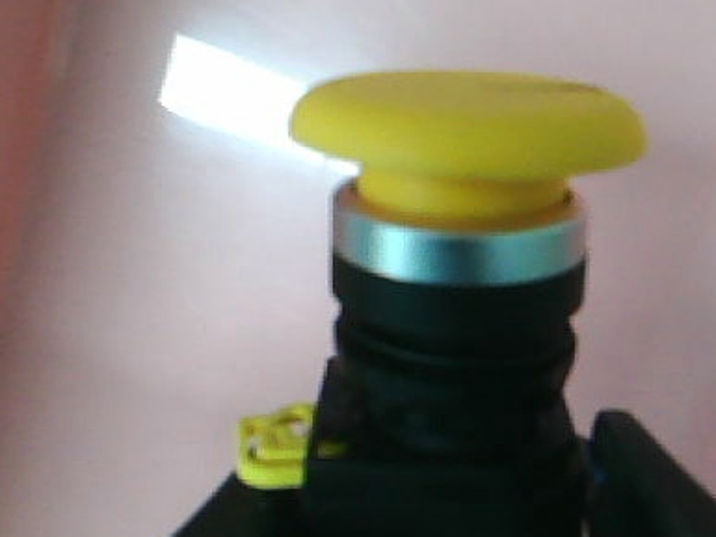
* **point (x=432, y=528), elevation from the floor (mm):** 99
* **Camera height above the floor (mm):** 188
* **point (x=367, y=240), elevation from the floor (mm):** 96
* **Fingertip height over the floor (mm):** 81
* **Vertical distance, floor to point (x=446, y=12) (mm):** 0
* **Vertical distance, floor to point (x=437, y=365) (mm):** 98
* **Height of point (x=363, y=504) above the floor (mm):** 99
